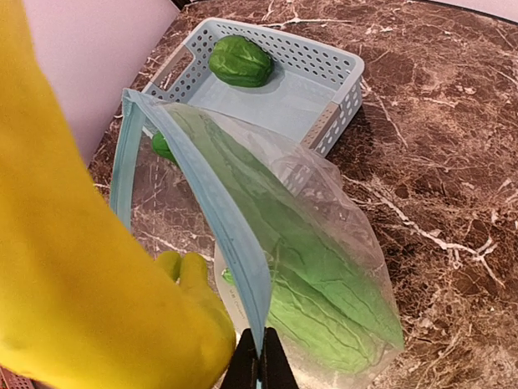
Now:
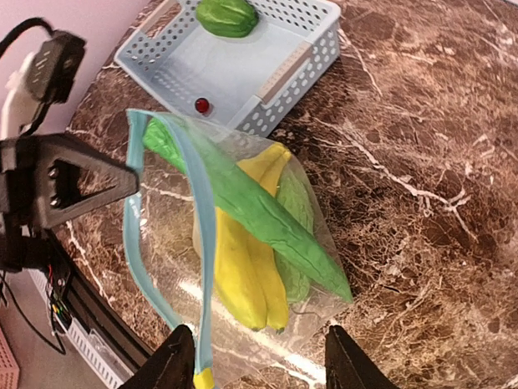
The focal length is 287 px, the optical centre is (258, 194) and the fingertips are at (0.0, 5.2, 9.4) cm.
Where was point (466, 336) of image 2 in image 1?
[495, 375]
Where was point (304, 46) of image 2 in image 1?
[333, 107]
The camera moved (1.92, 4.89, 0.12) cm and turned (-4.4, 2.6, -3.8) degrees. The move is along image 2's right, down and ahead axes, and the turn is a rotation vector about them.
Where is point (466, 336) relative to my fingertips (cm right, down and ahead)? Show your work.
Match in image 1: (495, 375)
Lens distortion: too large to triangulate
Estimated depth ≈ 21.1 cm
Right of the camera ≈ 20.9 cm
Down from the camera ≈ 14.3 cm
From the fingertips = (right, down, depth) - fingertips = (20.9, 14.3, 21.1) - (0.0, 5.2, 9.4) = (20.9, 9.1, 11.7) cm
Between the fingers? no
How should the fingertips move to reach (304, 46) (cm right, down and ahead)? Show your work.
Match in image 1: (333, 107)
Lens distortion: too large to triangulate
Estimated depth ≈ 25.8 cm
Right of the camera ≈ 4.6 cm
Down from the camera ≈ -14.8 cm
From the fingertips = (right, down, depth) - fingertips = (4.6, -14.8, 25.8) - (0.0, 5.2, 9.4) = (4.6, -20.0, 16.4) cm
Between the fingers? no
